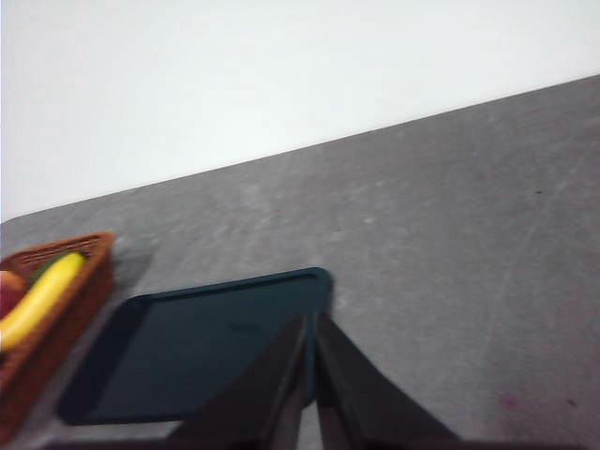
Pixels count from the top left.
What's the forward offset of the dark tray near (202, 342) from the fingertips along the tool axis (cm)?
around 24.6cm
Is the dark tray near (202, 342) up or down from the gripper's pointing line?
down
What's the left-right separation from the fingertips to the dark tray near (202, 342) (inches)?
left by 4.1in
